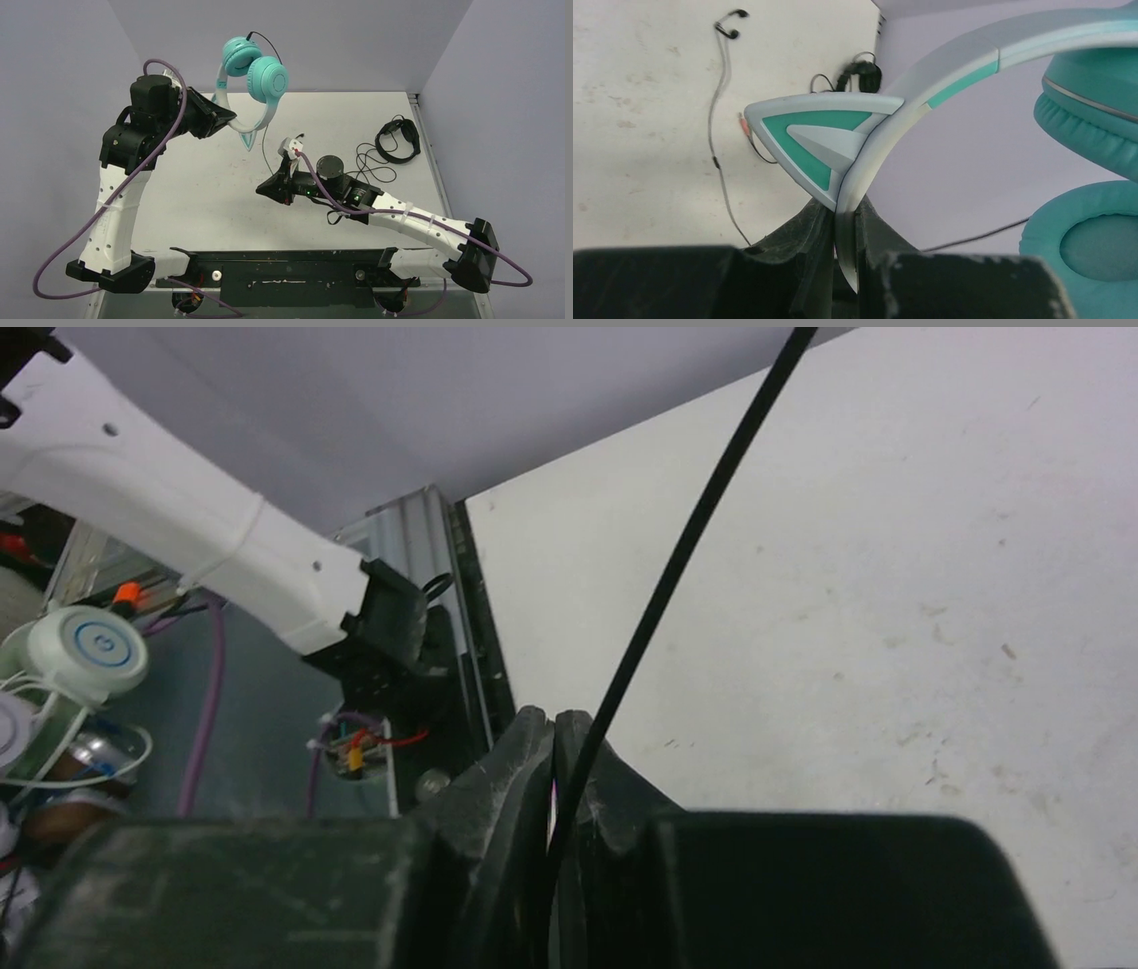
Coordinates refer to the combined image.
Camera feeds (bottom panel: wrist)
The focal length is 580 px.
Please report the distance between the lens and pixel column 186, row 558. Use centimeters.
32.4 cm
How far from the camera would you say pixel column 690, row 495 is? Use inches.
22.0 in
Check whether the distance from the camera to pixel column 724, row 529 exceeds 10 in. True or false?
true
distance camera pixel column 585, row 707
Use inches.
18.6 in
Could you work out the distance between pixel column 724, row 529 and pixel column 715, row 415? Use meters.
0.161 m
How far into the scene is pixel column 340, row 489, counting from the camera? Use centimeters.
66.5 cm
